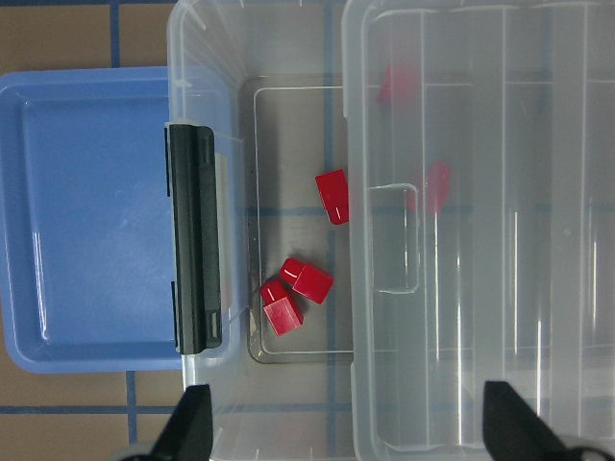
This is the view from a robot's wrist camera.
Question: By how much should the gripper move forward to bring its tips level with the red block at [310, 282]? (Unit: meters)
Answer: 0.321m more.

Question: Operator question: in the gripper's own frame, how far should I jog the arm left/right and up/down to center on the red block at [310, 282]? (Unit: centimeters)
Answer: Shift 1.4cm to the left and 3.4cm down.

